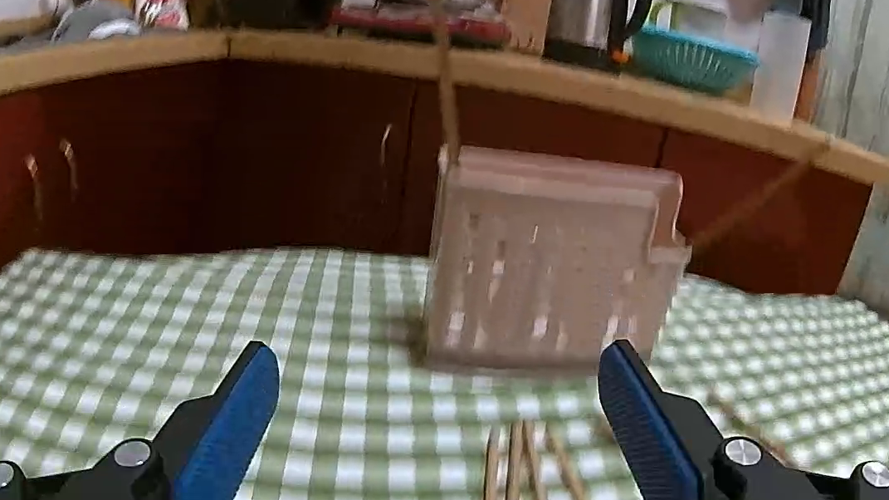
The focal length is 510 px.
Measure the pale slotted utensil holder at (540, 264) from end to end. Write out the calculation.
Actual span ~ 15.2 cm
Edges: (547, 369), (570, 158)
Span in pixels = sqrt((570 - 547)**2 + (369 - 158)**2) = 212 px
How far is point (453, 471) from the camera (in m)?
0.267
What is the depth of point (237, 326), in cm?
36.5
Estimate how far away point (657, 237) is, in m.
0.370
